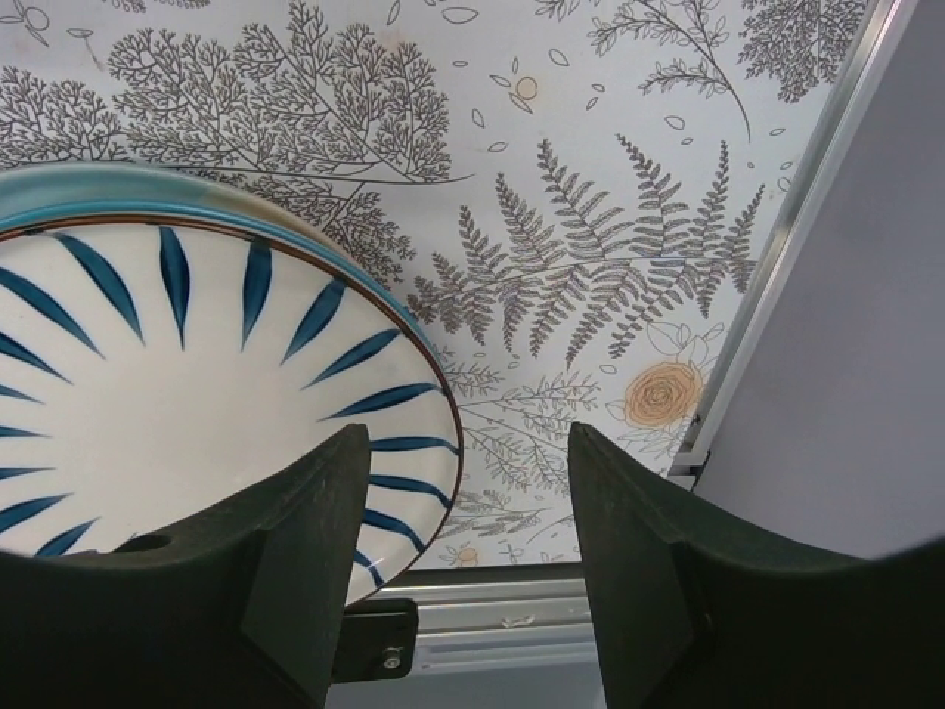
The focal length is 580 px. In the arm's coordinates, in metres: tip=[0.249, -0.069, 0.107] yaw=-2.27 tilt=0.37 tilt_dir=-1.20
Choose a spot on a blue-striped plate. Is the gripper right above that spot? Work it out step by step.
Blue-striped plate: at (179, 358)
Spot straight below the gripper: (426, 282)
Error right in the picture ≈ -0.089 m
Error up in the picture ≈ -0.009 m
Picture right, in the arm's axes = (cos(yaw), sin(yaw)) = (cos(-2.27), sin(-2.27)) = (-0.644, -0.765)
Picture up, in the arm's axes = (-sin(yaw), cos(yaw)) = (0.765, -0.644)
Move = error right · picture right + error up · picture up = -0.089 · (-0.644, -0.765) + (-0.009) · (0.765, -0.644) = (0.050, 0.074) m
Goal = tip + move = (0.249, -0.069) + (0.050, 0.074) = (0.299, 0.005) m
Distance to move = √(0.050² + 0.074²) = 0.089 m
Lined up (within 0.02 m)? 0.089 ≥ 0.02, so no
